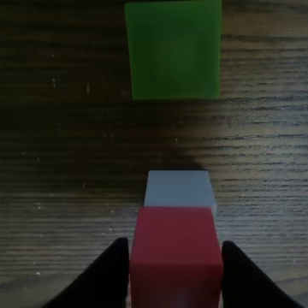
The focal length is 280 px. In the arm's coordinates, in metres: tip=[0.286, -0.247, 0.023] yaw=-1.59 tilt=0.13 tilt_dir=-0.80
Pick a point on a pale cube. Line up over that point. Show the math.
Pale cube: pixel (178, 188)
Where the gripper would land: (169, 205)
Error right in the image ≈ 0.004 m
Error up in the image ≈ 0.017 m
Image right, in the arm's axes = (cos(yaw), sin(yaw)) = (cos(-1.59), sin(-1.59)) = (-0.019, -1.000)
Image up, in the arm's axes = (-sin(yaw), cos(yaw)) = (1.000, -0.019)
Move = error right × image right + error up × image up = 0.004 × (-0.019, -1.000) + 0.017 × (1.000, -0.019) = (0.017, -0.004) m
Goal = tip + move = (0.286, -0.247) + (0.017, -0.004) = (0.303, -0.251) m
Length of the move = √(0.017² + (-0.004)²) = 0.017 m
Lined up already (within 0.02 m)? 0.017 < 0.02, so yes
